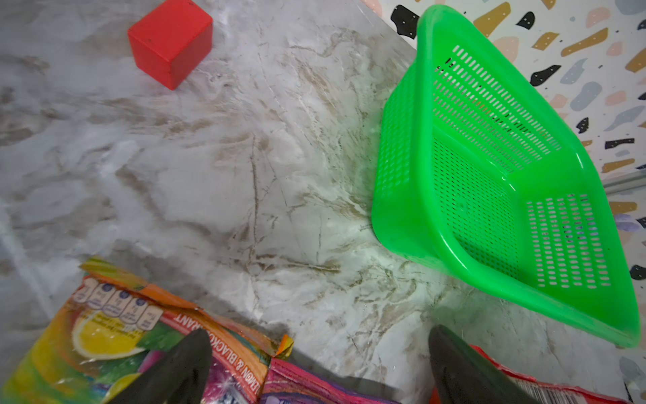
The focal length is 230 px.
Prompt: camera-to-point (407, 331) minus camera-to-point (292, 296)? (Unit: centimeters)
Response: 4.3

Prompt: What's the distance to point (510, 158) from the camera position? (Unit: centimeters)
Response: 35.5

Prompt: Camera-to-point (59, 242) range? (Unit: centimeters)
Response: 13.0

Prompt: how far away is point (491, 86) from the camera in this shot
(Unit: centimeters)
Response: 27.8

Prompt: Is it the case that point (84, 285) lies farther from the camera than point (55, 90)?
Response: no

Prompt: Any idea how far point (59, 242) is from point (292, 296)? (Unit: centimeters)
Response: 14.6

